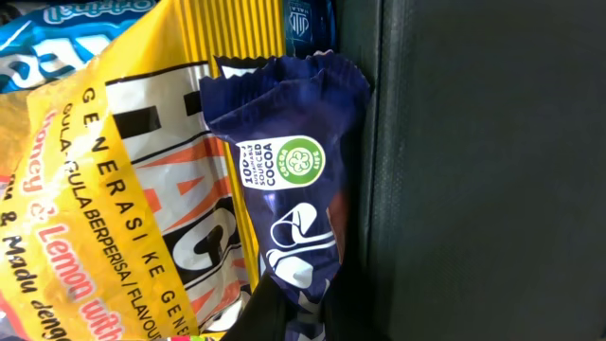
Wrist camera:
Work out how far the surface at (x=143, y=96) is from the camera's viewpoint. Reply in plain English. Roughly 6.4 cm from the viewpoint.
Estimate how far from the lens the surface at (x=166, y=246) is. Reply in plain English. Somewhere near 7.8 cm.
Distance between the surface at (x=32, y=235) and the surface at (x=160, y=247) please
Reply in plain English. Best guess: 2.6 cm.
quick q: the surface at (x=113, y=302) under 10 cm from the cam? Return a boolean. true
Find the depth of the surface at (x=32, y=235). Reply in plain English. 6.6 cm from the camera.
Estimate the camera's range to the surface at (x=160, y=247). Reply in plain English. It's 7.7 cm away.
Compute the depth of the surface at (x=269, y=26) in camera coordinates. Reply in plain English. It's about 7.8 cm away.
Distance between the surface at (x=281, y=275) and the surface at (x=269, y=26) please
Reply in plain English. They're about 6.2 cm apart.
